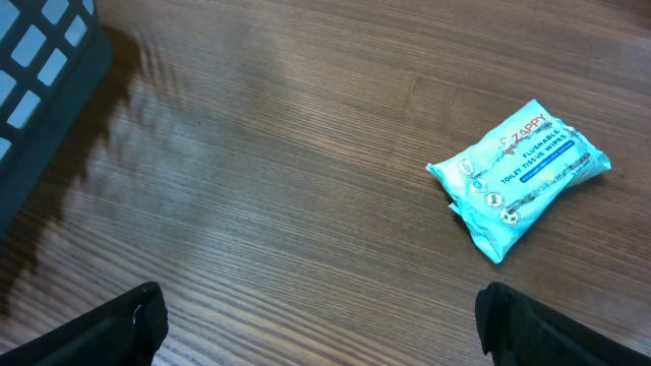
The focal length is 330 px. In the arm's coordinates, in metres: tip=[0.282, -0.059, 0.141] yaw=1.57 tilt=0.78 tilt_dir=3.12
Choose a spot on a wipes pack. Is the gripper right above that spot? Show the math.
Wipes pack: at (534, 157)
Spot straight below the gripper: (320, 297)
Gap right in the picture: about 0.156 m
Gap up in the picture: about 0.100 m
Picture right, in the arm's axes = (cos(yaw), sin(yaw)) = (cos(1.57), sin(1.57)) = (0.001, 1.000)
Picture up, in the arm's axes = (-sin(yaw), cos(yaw)) = (-1.000, 0.001)
Move = gap right * picture right + gap up * picture up = 0.156 * (0.001, 1.000) + 0.100 * (-1.000, 0.001) = (-0.100, 0.156) m
Target = tip + move = (0.282, -0.059) + (-0.100, 0.156) = (0.182, 0.097) m
Distance to move = sqrt((-0.100)^2 + 0.156^2) = 0.185 m
Lined up (within 0.02 m)? 0.185 >= 0.02, so no
